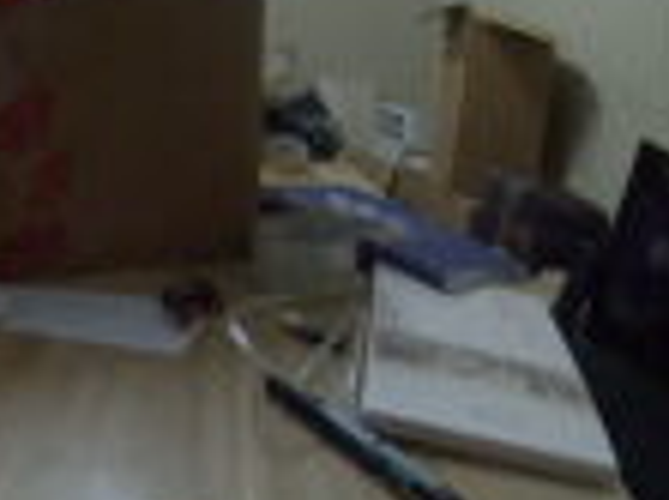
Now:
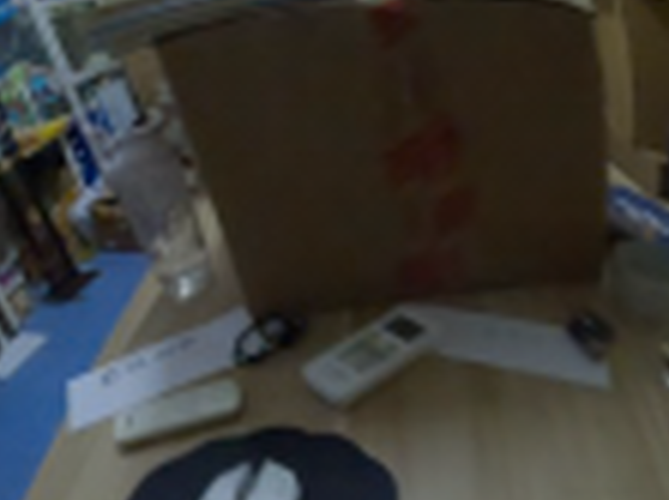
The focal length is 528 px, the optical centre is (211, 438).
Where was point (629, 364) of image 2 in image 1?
[226, 331]
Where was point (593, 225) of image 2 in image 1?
[242, 199]
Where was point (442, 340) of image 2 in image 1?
[10, 313]
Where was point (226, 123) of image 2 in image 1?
out of view
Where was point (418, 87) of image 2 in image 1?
[19, 55]
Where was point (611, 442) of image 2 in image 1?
[146, 411]
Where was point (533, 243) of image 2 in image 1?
[151, 216]
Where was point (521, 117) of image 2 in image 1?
[134, 74]
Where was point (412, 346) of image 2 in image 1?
out of view
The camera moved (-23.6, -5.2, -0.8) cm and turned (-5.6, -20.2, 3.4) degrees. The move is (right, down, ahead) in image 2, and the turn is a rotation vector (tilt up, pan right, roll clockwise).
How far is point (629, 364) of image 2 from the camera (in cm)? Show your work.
Same point in image 1: (226, 331)
Lens distortion: too large to triangulate
Depth by eye ~ 35.7 cm
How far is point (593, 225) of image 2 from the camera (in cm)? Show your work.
Same point in image 1: (242, 199)
Lens distortion: too large to triangulate
Depth by eye ~ 40.2 cm
